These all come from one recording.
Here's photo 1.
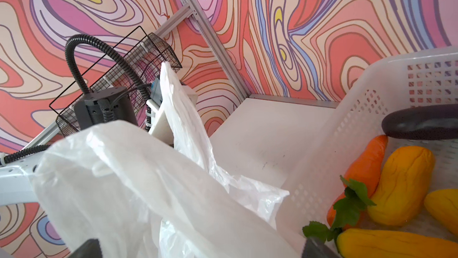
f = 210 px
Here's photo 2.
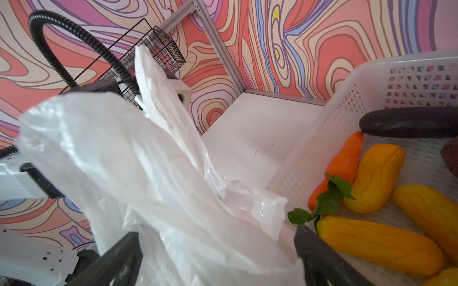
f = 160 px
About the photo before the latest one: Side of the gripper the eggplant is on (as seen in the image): right
